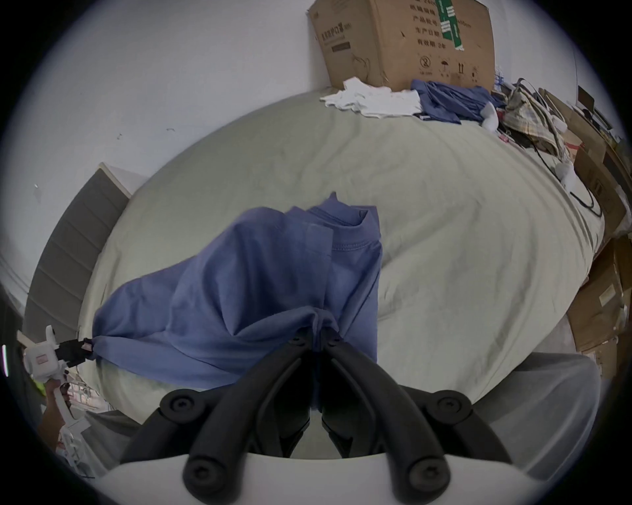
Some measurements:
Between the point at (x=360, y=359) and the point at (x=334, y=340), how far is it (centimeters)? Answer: 2.0 centimeters
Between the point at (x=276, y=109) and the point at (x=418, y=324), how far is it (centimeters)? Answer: 86.3 centimeters
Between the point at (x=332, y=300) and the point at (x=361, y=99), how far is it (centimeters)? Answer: 49.0 centimeters
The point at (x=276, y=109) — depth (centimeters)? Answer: 62.6 centimeters
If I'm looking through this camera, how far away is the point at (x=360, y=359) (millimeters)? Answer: 71 millimeters
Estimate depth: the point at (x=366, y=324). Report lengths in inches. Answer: 5.4 inches
